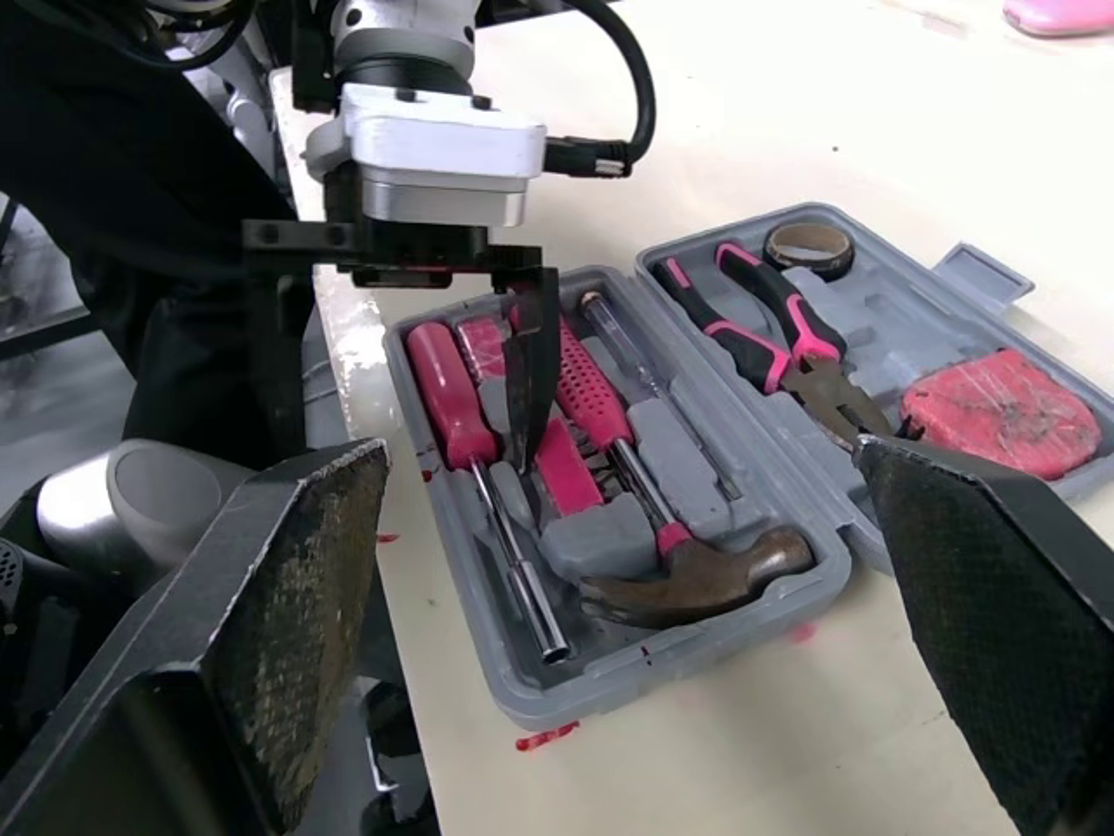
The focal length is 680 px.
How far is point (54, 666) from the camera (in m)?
0.278
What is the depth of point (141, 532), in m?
0.356
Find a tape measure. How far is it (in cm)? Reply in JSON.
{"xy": [1001, 404], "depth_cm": 25.0}
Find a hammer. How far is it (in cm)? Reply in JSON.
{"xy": [698, 575], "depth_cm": 21.5}
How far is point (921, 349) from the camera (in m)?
0.291
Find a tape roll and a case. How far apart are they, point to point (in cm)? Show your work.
Tape roll: pixel (812, 249), depth ≈ 33.9 cm
Case: pixel (592, 688), depth ≈ 19.4 cm
Gap in the image plane ≈ 20.0 cm
Depth gap = 33.9 − 19.4 = 14.5 cm
Total distance = √(gap in the image plane² + depth gap²) = √(20.0² + 14.5²) = 24.7 cm
